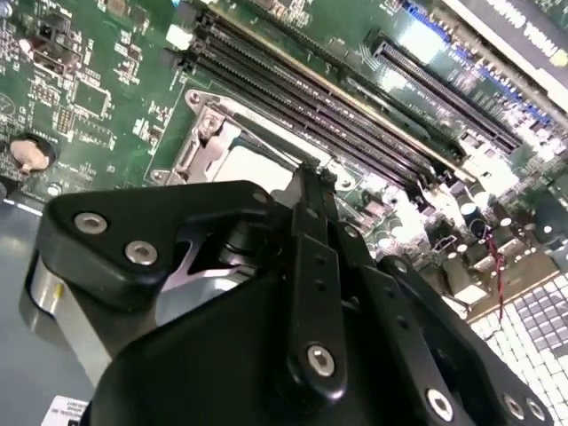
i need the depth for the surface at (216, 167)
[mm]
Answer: 191 millimetres
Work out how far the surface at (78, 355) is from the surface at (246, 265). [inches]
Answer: 2.0 inches
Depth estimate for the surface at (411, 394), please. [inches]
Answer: 2.5 inches
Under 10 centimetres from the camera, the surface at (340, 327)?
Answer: Yes
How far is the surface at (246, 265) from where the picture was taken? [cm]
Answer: 11.0 centimetres
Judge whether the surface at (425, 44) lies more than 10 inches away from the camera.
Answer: No
